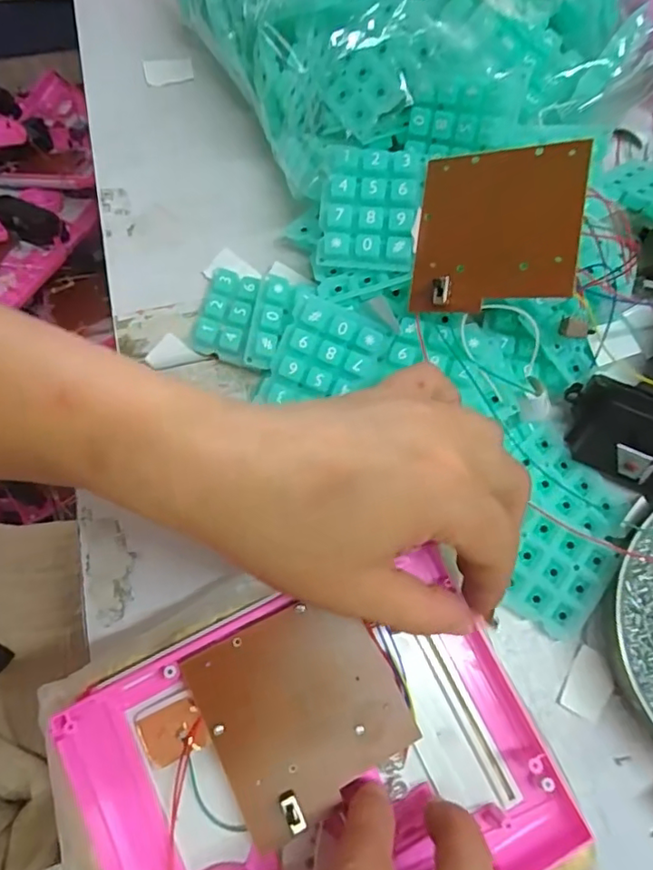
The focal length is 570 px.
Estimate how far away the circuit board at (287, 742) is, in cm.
22.3
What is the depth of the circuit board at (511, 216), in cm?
25.6
